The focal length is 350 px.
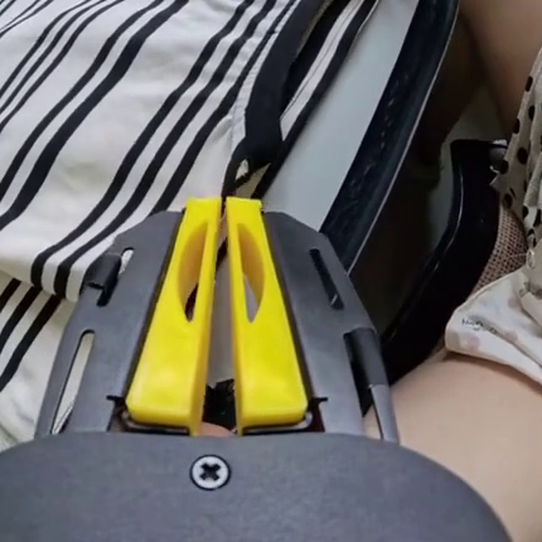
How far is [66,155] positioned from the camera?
25.1 centimetres

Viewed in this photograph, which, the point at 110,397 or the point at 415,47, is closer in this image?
the point at 110,397

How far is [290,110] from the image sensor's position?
0.858 feet

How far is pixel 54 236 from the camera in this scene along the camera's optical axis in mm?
235

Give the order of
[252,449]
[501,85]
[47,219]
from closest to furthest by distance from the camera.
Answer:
[252,449] → [47,219] → [501,85]

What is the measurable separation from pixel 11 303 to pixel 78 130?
157 mm

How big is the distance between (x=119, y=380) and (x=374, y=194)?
232 mm

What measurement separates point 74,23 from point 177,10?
0.12 meters

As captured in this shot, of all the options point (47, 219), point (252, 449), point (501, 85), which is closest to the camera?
point (252, 449)

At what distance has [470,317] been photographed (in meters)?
0.31

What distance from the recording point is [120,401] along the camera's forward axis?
6.6 centimetres

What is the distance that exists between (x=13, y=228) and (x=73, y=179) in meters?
0.07

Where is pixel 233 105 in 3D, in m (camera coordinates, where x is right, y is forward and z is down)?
(-0.028, 0.259, -0.131)

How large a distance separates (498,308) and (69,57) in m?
0.48

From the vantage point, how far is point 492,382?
0.27 m

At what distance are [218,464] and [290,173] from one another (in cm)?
22.7

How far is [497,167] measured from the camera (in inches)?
18.96

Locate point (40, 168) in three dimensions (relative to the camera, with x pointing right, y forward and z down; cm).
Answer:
(-19.3, 24.7, -8.0)

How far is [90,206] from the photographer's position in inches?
9.59

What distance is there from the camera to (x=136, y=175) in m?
0.25

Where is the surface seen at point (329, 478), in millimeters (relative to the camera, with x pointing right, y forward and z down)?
(10, 54, 34)

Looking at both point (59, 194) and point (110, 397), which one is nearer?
point (110, 397)

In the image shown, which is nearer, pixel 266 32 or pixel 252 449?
pixel 252 449
